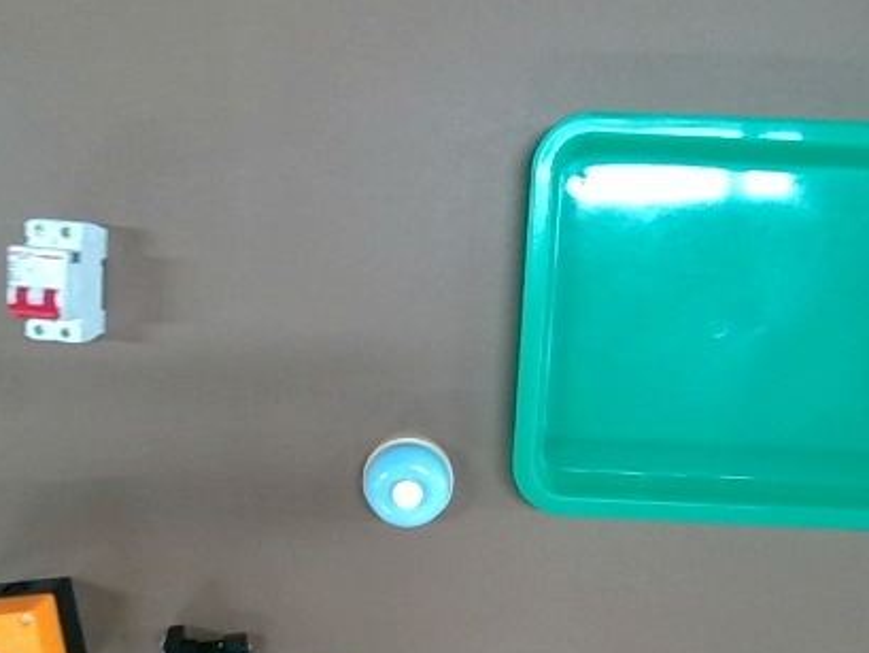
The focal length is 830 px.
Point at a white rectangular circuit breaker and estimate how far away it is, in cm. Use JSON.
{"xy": [54, 271], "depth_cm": 51.1}
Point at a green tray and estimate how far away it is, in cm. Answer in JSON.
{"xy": [782, 320], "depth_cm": 56.1}
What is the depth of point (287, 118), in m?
0.549
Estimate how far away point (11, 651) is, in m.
0.560
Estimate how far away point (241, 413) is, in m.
0.589
